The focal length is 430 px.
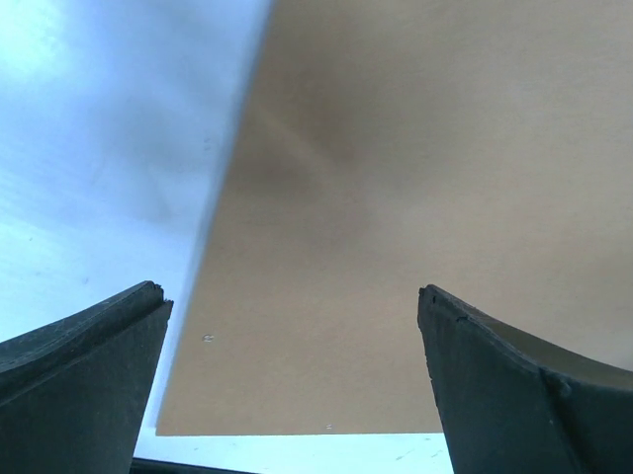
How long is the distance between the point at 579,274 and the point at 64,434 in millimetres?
252

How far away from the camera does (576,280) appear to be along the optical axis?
24.4 cm

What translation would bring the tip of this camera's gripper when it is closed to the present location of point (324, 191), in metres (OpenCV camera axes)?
(0.013, -0.037, 0.021)

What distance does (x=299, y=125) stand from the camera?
0.150m

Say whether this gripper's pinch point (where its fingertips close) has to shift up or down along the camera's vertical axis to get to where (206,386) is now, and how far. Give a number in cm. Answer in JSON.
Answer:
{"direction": "down", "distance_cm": 6.7}

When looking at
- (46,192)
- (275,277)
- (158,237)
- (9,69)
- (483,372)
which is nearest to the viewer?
(483,372)

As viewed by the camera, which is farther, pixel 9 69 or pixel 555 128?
pixel 555 128

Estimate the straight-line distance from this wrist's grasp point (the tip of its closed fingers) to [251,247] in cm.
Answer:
4.0

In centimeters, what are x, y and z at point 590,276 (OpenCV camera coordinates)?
(15.5, 2.2, 24.4)

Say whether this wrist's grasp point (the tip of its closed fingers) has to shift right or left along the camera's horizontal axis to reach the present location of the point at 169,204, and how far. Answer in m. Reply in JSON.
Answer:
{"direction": "left", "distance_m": 0.046}

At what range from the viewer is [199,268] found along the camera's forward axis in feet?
0.599

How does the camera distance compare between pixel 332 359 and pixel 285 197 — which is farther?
pixel 332 359

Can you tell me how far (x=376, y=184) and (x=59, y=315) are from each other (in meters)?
0.150

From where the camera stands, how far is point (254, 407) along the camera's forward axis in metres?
0.267

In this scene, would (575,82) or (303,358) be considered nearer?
(575,82)

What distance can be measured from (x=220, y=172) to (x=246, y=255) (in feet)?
0.140

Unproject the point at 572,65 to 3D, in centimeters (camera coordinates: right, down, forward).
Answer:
(9.2, -6.2, 15.6)

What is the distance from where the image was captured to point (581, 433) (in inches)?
2.39

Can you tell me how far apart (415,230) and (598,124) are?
0.274ft

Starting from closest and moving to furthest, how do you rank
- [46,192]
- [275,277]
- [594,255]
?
[46,192] → [275,277] → [594,255]

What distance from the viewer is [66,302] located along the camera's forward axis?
0.596 feet

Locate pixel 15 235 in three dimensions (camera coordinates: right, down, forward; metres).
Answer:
(-0.114, -0.001, 0.157)

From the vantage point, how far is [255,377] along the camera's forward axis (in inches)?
9.69

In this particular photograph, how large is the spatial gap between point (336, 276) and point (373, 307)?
0.034 metres

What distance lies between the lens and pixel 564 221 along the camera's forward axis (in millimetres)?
209

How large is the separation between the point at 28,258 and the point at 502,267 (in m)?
0.218

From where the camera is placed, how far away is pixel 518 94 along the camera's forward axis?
158 millimetres
